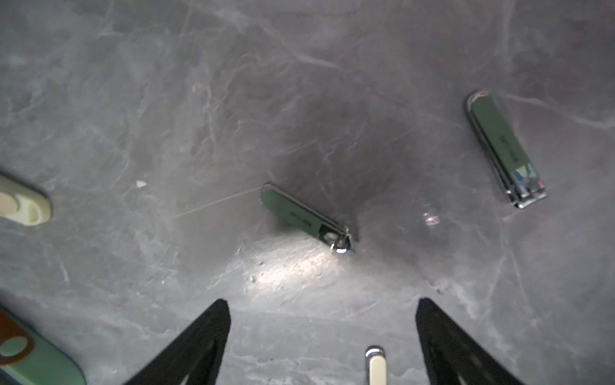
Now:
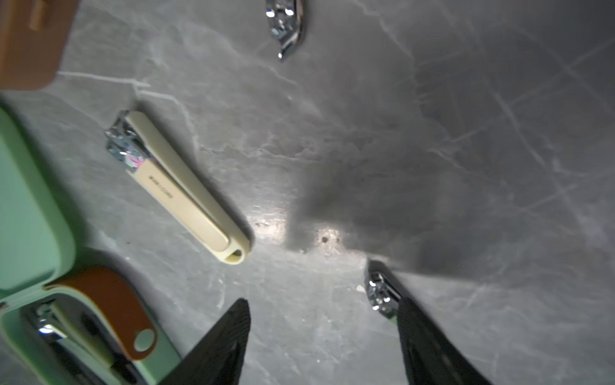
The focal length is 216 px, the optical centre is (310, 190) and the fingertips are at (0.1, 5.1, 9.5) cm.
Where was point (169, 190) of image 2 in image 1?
out of view
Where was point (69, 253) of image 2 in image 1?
out of view
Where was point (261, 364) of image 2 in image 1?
[129, 319]
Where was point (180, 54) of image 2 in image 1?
out of view
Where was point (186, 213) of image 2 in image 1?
out of view
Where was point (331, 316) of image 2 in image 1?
[141, 227]
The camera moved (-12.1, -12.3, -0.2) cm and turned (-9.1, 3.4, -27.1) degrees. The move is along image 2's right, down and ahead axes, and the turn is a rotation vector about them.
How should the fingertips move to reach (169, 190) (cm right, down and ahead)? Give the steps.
In image 1: out of view, so can't triangulate
Depth by eye ≈ 10.9 cm
Right of the camera = (x - centre x) × depth / focal length = (169 - 310) × 10.9 / 216 = -7.1 cm
Down from the camera = (y - centre y) × depth / focal length = (190 - 190) × 10.9 / 216 = 0.0 cm
From the fingertips = (right, down, depth) - fingertips = (-7.1, 0.0, 10.9) - (0.1, 5.1, 9.5) = (-7.2, -5.1, 1.4) cm
Would closing now pinch that exact spot? no
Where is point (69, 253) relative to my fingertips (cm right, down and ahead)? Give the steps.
In image 1: out of view, so can't triangulate
Depth by eye ≈ 13.3 cm
Right of the camera ≈ -14.9 cm
Down from the camera ≈ 3.6 cm
From the fingertips = (right, down, depth) - fingertips = (-14.9, 3.6, 13.3) - (0.1, 5.1, 9.5) = (-15.0, -1.5, 3.8) cm
Would closing now pinch that exact spot? no
